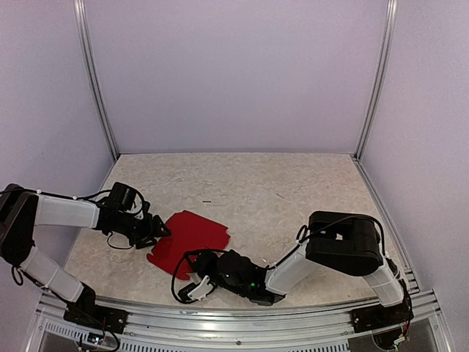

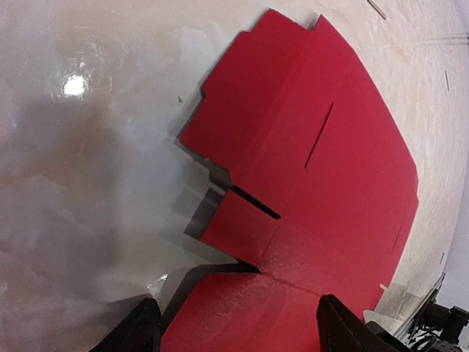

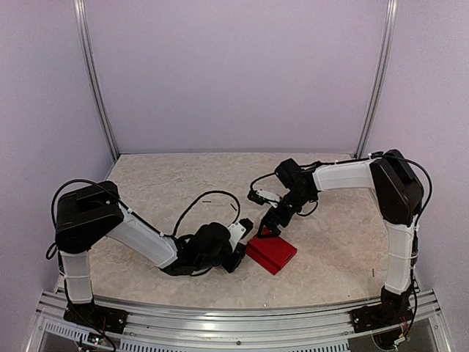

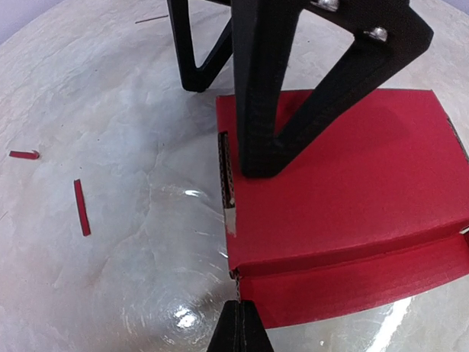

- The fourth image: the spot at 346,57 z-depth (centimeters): 8
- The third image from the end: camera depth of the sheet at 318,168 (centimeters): 12
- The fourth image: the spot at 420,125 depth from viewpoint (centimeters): 11
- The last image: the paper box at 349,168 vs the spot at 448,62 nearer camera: paper box at 349,168
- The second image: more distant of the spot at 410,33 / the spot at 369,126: spot at 410,33
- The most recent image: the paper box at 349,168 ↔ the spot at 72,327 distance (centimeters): 15
